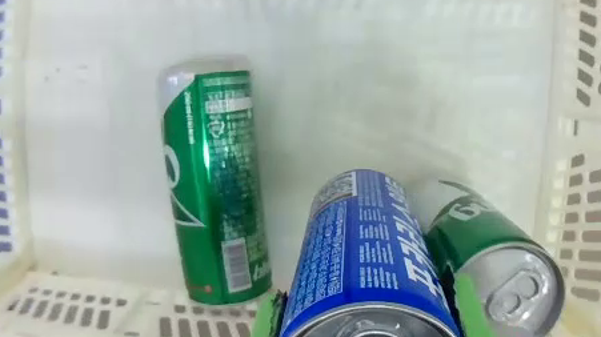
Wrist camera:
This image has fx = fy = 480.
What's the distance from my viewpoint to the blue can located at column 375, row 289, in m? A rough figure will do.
It's 0.10 m away.
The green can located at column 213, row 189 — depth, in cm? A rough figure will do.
It's roughly 24 cm from the lens.
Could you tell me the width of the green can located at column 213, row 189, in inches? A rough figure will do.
Around 2 in, I'd say.
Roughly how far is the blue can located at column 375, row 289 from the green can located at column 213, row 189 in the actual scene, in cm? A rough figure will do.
Just about 16 cm.
